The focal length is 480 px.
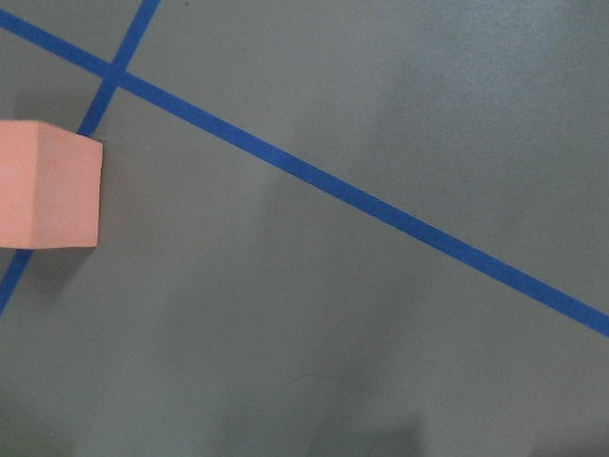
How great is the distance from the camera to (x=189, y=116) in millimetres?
277

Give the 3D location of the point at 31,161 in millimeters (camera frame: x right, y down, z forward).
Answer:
(-129, -32, 228)

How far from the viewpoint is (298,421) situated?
0.879 feet

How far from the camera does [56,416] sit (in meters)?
0.284

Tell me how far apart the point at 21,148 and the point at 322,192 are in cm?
15.1

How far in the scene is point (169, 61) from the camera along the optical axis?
280 millimetres

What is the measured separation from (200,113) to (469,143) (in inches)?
5.96

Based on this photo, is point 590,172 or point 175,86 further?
point 175,86

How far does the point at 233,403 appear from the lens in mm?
273

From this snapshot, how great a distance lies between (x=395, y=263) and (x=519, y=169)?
8.3 centimetres

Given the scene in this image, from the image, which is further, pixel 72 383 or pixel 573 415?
pixel 72 383

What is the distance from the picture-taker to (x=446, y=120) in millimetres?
261

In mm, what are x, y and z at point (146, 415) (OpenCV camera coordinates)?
(-92, 109, 278)

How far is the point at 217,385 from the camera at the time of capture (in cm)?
27.4

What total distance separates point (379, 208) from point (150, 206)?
0.434ft

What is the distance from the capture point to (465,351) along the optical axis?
0.847 ft

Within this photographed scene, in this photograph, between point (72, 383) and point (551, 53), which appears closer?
point (551, 53)

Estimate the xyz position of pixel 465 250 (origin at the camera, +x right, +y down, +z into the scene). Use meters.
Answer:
(0.087, 0.012, 0.259)

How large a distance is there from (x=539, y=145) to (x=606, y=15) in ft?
0.250

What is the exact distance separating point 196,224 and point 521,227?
0.179m

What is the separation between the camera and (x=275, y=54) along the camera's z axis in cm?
27.2
